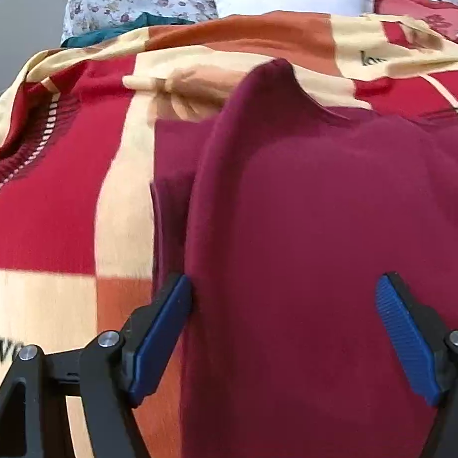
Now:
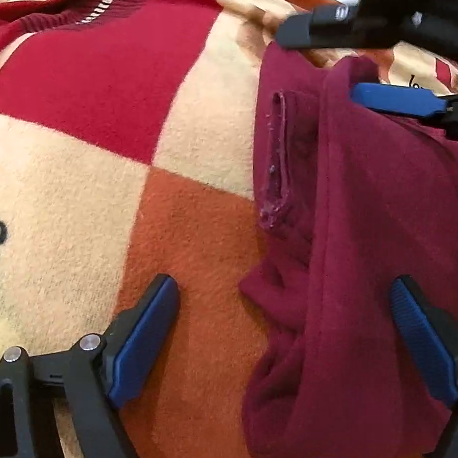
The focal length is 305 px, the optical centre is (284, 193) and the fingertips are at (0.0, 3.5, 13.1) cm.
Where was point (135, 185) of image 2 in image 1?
[90, 295]
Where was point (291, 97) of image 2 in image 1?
[162, 185]
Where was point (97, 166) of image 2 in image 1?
[63, 288]
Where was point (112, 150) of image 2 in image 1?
[69, 272]
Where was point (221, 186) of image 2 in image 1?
[145, 276]
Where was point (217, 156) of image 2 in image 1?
[137, 250]
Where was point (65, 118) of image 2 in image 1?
[36, 256]
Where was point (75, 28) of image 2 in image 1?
[31, 162]
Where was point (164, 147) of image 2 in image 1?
[101, 257]
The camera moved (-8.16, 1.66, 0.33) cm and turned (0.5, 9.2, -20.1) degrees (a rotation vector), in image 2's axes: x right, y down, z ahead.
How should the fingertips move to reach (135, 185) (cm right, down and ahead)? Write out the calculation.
Match in image 1: (90, 295)
Lens distortion: too large to triangulate
Depth ≈ 11.6 cm
Right of the camera ≈ -6.2 cm
Down from the camera ≈ -0.3 cm
Offset = (right, down, depth) − fingertips = (-6.2, -0.3, 11.6) − (0.0, 3.5, 13.1) = (-6.2, -3.8, -1.5) cm
Would closing now pinch that exact spot? no
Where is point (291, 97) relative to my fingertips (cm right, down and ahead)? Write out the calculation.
Match in image 1: (162, 185)
Lens distortion: small
Corrected for the turn = (162, 185) rotated by (-0.5, -9.2, 20.1) degrees = (113, 133)
Disparity in x = 113 − 291 = -178 px
Pixels from centre = 113 − 284 = -171 px
Depth = (focal length × move right − pixels from centre × move ahead) ÷ disparity = (305 × (-8.16) − (-171) × 0.33) ÷ (-178) = (-2488.8 − (-56.43)) ÷ (-178) = -2432.37 ÷ (-178) = 13.7 cm
Right of the camera ≈ 0.3 cm
Down from the camera ≈ -4.5 cm
Offset = (right, down, depth) − fingertips = (0.3, -4.5, 13.7) − (0.0, 3.5, 13.1) = (0.3, -8.0, 0.6) cm
Would closing now pinch that exact spot? no
